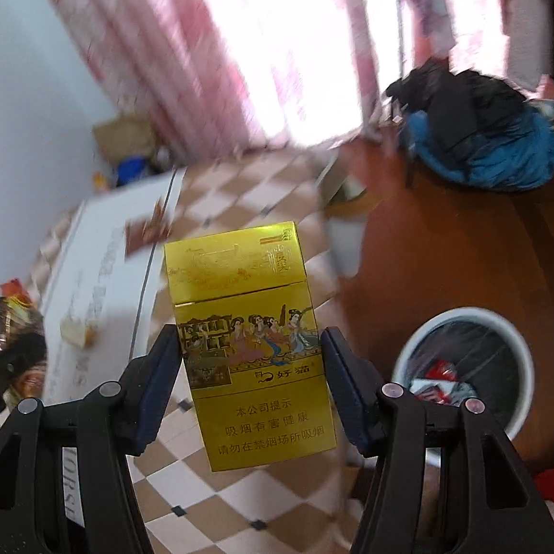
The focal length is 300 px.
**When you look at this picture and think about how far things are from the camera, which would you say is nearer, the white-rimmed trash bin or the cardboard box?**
the white-rimmed trash bin

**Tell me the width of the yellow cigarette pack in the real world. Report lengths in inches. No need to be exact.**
2 inches

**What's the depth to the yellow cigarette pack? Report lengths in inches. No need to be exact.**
4 inches

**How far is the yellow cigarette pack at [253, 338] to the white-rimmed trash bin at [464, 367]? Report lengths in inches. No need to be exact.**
23 inches

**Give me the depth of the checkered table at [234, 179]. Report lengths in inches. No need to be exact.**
17 inches

